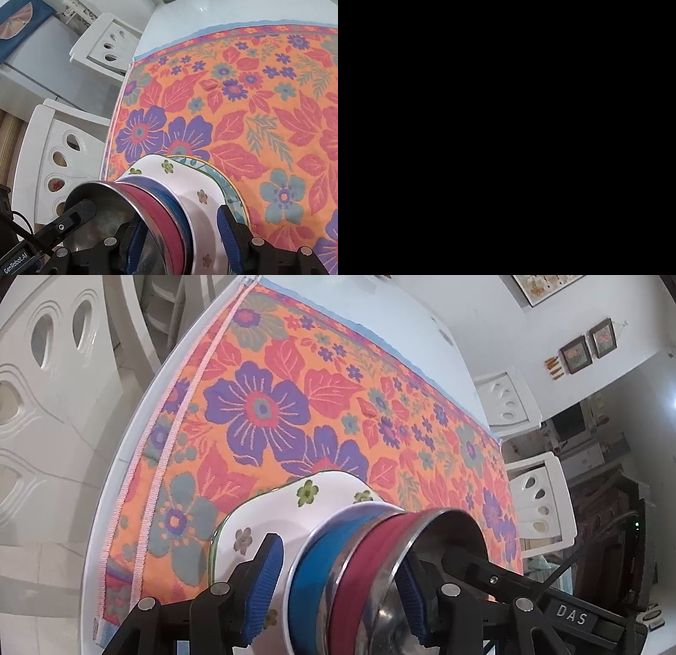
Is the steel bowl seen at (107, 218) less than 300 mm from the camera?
yes
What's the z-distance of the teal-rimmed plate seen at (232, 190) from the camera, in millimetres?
163 mm
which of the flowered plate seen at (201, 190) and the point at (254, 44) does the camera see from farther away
the point at (254, 44)
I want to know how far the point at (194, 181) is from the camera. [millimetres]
174 mm
